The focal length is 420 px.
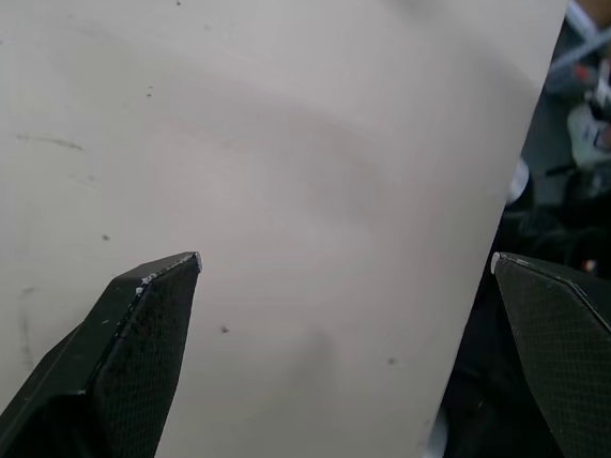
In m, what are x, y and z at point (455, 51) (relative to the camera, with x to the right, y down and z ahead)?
(0.070, -0.083, 0.196)

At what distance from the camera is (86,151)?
0.111m

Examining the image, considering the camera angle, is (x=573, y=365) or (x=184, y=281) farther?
(x=184, y=281)

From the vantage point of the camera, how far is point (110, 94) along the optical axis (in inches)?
4.63

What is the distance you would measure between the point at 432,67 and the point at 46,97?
0.150 metres

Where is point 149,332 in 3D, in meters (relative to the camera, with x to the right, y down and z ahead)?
(-0.026, 0.017, 0.071)

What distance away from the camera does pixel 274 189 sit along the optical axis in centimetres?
13.4

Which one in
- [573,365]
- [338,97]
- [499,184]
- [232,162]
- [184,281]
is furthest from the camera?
[499,184]

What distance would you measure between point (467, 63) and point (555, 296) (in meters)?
0.155

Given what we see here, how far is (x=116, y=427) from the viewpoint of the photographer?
0.061m

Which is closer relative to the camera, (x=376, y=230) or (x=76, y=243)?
(x=76, y=243)

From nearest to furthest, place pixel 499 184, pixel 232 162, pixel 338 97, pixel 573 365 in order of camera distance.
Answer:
pixel 573 365, pixel 232 162, pixel 338 97, pixel 499 184

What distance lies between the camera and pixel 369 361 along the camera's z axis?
13.5cm

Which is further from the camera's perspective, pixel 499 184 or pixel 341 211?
pixel 499 184

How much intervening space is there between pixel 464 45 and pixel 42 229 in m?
0.193

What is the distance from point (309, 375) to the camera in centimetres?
12.3

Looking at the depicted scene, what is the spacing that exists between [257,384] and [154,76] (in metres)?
0.093

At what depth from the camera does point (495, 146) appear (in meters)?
0.194

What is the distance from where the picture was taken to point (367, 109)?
161mm

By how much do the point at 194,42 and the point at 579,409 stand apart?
136 mm

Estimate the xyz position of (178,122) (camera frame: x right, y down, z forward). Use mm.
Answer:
(-37, -31, 124)

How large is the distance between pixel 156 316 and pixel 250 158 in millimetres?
70

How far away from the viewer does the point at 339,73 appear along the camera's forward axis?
0.520 ft
